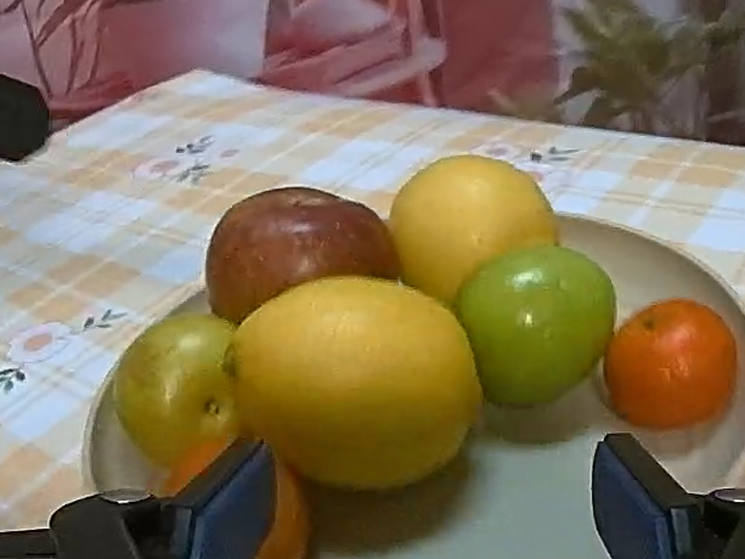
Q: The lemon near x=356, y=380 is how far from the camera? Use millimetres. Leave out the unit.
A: 217
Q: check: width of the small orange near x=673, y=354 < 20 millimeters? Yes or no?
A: no
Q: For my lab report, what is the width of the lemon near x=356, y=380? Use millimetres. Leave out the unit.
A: 61
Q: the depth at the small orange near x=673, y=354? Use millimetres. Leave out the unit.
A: 239
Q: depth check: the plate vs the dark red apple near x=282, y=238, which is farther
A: dark red apple
